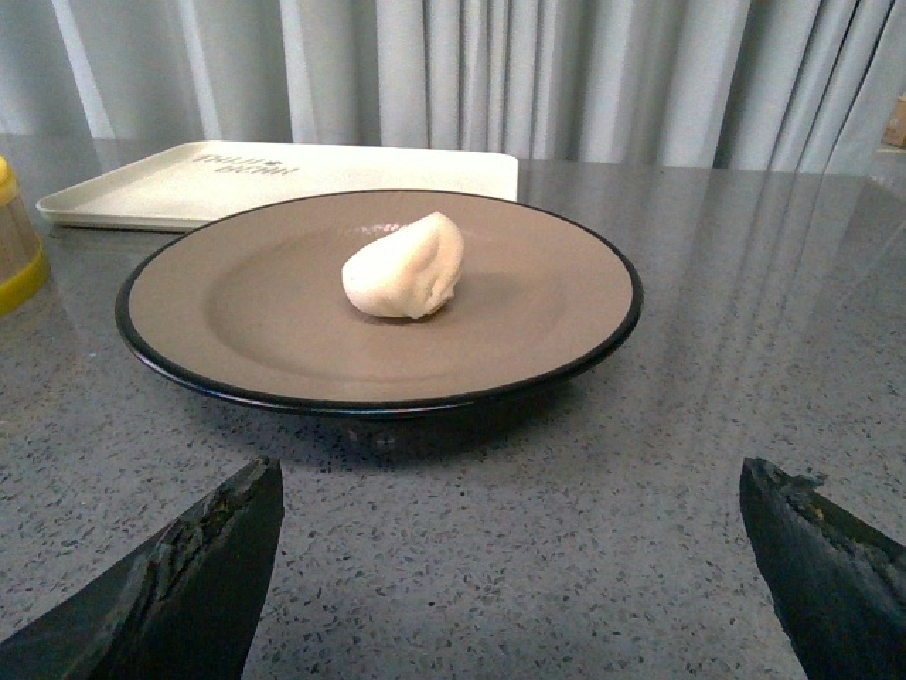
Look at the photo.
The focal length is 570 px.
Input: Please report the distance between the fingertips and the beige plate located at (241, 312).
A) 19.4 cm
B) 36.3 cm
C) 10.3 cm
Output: A) 19.4 cm
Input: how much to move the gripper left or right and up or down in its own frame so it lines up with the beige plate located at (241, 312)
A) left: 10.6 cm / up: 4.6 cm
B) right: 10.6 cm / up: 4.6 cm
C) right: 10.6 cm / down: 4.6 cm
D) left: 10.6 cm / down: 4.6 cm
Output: D) left: 10.6 cm / down: 4.6 cm
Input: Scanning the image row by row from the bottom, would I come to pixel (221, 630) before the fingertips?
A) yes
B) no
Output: A) yes
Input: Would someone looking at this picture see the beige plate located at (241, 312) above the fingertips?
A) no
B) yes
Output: B) yes
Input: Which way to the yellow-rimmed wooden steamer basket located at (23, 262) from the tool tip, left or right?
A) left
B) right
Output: A) left
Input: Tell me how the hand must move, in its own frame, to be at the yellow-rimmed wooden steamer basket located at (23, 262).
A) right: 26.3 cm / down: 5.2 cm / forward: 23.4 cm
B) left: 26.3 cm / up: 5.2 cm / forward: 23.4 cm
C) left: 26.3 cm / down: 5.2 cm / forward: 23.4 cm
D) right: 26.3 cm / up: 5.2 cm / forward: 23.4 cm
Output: C) left: 26.3 cm / down: 5.2 cm / forward: 23.4 cm
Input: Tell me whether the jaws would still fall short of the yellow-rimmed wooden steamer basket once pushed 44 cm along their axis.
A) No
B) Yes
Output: A) No
